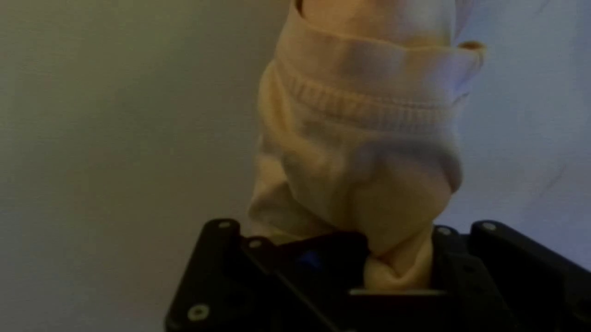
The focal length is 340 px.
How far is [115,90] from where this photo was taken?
19.5 centimetres

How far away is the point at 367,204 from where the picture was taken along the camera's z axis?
0.412 feet

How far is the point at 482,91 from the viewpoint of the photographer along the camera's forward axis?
0.645 feet

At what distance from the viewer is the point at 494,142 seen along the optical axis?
8.00 inches

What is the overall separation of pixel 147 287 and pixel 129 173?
0.077 metres

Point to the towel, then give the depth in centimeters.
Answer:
[392, 198], 12.2 centimeters

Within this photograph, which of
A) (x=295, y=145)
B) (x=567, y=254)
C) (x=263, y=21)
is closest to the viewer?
(x=295, y=145)

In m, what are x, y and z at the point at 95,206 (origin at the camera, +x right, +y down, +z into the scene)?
(-0.126, 0.024, 0.211)

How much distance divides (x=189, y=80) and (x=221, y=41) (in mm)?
28

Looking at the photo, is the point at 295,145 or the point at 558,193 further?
the point at 558,193

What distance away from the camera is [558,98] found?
0.653ft

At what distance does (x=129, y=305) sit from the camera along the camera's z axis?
0.741ft

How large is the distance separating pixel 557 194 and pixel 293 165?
18.5 centimetres

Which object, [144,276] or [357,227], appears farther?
[144,276]

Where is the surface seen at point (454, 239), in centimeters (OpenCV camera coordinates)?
(5.6, 2.6, 12.3)

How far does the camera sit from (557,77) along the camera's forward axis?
0.644 ft

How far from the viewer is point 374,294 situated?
90 mm

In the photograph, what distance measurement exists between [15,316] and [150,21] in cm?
21.3
